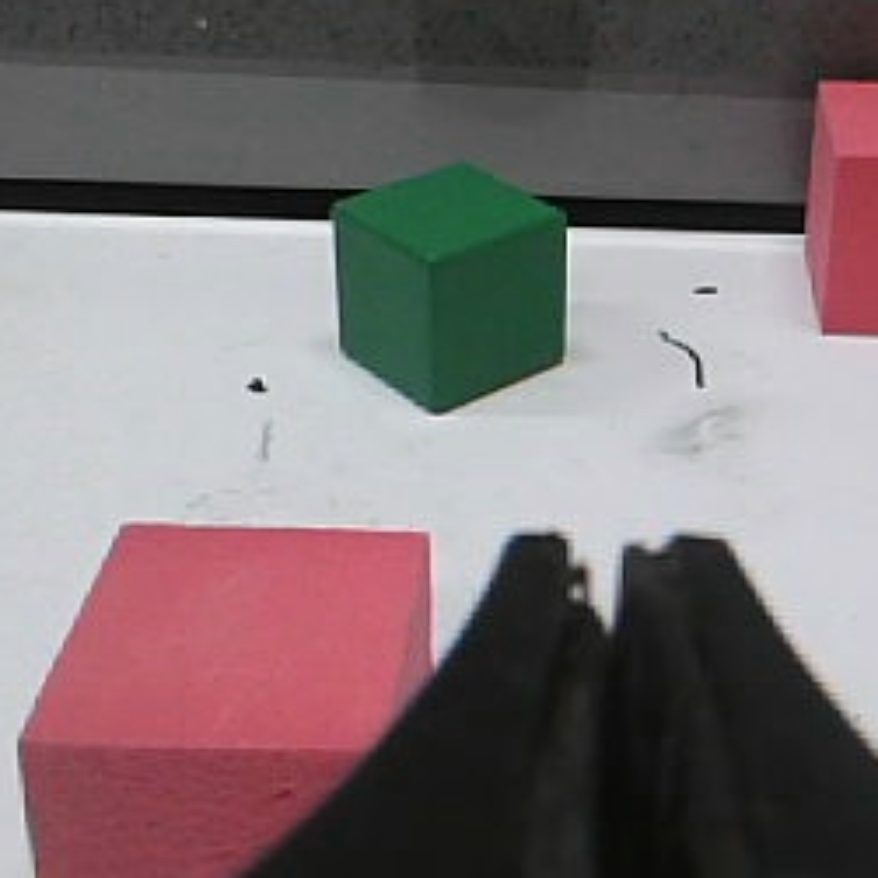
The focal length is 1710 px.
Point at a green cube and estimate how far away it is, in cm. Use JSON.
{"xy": [449, 257], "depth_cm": 45.8}
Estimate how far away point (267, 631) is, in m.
0.299
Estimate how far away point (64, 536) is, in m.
0.422
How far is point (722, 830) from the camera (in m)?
0.079
